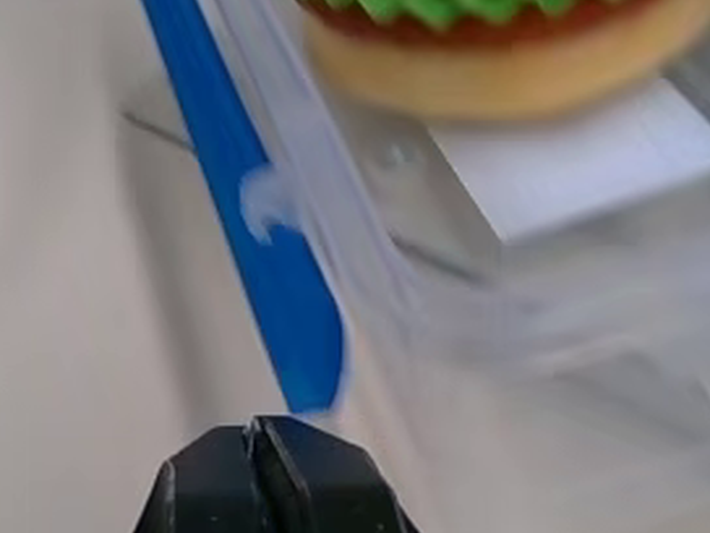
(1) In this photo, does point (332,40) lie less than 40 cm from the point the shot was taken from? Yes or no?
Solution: Yes.
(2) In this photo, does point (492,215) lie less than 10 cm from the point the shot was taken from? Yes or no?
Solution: No.
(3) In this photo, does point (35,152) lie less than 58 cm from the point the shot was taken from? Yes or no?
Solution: Yes.
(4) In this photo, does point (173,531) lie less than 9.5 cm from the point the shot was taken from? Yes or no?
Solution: Yes.
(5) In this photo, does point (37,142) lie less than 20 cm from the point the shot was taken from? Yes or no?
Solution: No.
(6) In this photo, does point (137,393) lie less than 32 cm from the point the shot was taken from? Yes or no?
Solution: Yes.
